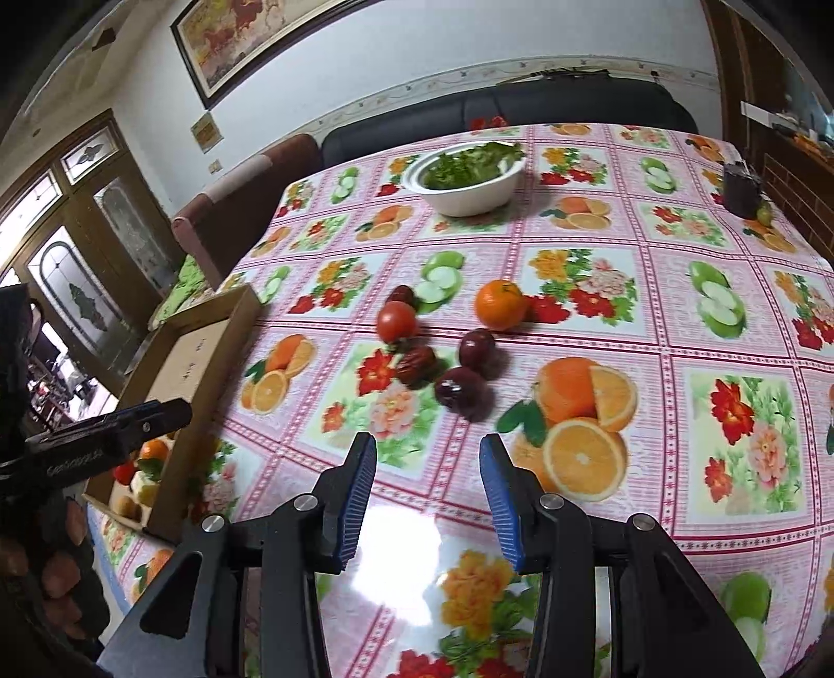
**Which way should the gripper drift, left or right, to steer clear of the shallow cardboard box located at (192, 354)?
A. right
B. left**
A.

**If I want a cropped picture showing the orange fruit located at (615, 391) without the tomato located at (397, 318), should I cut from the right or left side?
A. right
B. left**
B.

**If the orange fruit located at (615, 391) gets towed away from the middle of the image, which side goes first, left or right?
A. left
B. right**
B.

